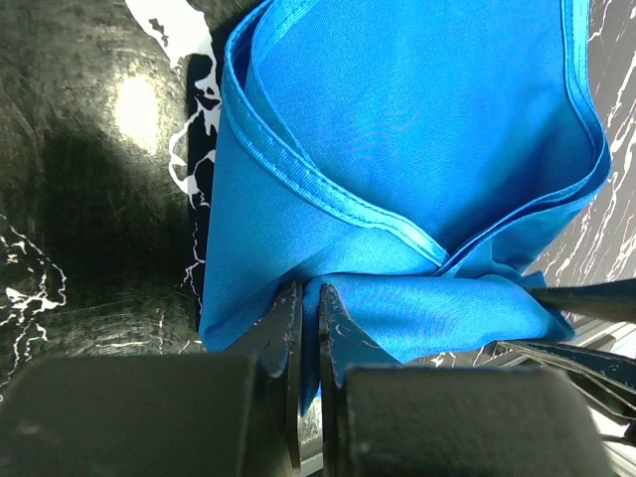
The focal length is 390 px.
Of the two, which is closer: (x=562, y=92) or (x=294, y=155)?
(x=294, y=155)

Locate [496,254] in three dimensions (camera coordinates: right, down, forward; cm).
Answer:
(10.7, 0.8, 23.3)

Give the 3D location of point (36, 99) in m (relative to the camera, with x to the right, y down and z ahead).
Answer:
(-0.064, -0.032, 0.086)

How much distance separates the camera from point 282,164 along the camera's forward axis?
116 millimetres

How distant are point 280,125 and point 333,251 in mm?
53

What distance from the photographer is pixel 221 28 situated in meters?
0.104

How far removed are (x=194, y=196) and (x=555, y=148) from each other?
0.211m

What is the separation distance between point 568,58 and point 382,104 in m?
0.136

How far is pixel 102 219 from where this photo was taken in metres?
0.104

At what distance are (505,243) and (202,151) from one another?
0.625ft

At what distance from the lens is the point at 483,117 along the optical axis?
191mm

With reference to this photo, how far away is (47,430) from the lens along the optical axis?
30mm

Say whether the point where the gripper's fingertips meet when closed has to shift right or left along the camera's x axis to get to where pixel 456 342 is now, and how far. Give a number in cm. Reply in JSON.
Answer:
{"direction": "right", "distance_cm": 6.7}

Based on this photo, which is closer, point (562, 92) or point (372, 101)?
point (372, 101)

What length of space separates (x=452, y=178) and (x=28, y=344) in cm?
18.1

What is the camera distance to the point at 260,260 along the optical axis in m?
0.126

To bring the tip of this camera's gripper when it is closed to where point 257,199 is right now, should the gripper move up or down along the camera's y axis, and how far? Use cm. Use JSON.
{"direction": "up", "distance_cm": 3.2}

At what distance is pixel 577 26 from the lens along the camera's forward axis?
205mm

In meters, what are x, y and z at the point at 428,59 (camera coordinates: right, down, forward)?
(0.045, -0.075, 0.158)

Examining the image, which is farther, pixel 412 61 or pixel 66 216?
pixel 412 61

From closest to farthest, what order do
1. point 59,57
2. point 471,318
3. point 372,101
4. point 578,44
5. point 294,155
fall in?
point 59,57, point 294,155, point 372,101, point 471,318, point 578,44

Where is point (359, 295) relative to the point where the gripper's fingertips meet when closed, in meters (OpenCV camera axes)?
(0.018, 0.002, 0.005)

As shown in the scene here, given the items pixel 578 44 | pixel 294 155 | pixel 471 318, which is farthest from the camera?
pixel 578 44

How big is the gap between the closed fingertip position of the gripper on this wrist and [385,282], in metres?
0.032

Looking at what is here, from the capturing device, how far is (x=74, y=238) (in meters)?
0.101

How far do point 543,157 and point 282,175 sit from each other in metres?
0.181

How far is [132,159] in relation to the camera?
10.3cm
